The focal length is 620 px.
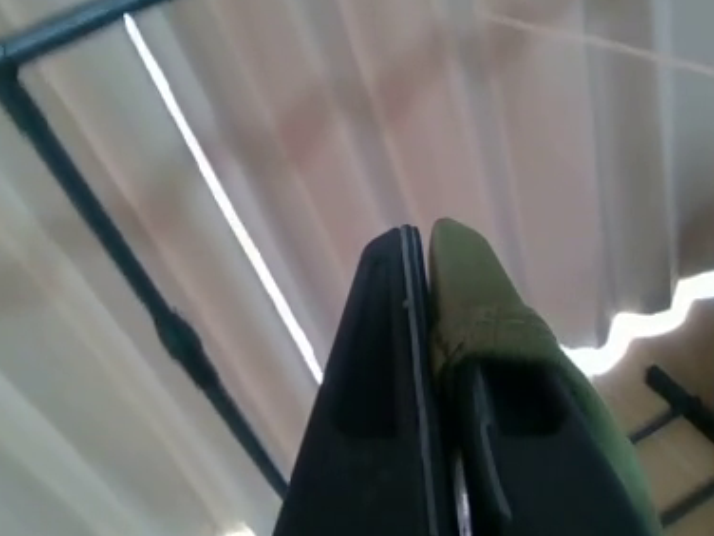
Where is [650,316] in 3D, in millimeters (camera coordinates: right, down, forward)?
(651, 106, 1343)

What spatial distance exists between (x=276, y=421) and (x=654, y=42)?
898 millimetres

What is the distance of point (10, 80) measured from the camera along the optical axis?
0.410 meters

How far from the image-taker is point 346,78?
0.815 meters

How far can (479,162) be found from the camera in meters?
0.946

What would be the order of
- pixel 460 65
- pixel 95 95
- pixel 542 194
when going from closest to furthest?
pixel 95 95, pixel 460 65, pixel 542 194

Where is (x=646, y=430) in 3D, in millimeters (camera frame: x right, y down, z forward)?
(567, 317, 1182)

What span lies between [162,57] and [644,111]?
2.592 feet

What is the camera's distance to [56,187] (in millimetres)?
763

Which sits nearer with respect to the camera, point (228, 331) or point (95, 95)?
point (95, 95)

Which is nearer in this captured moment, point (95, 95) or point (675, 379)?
point (95, 95)

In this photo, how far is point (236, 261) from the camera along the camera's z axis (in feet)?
2.843

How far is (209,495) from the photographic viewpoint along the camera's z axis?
3.720ft

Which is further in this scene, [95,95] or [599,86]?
[599,86]

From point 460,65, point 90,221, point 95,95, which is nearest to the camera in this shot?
point 90,221

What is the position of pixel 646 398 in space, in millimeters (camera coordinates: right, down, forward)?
(591, 264, 1234)

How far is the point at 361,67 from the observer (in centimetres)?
81.8

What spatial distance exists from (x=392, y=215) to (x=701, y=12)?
0.610 meters

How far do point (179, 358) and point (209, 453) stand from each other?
55.2 cm

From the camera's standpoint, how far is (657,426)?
117.9cm

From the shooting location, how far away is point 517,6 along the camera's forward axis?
85.9 cm

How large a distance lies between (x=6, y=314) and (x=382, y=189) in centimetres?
54.2

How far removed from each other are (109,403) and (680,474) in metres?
1.004
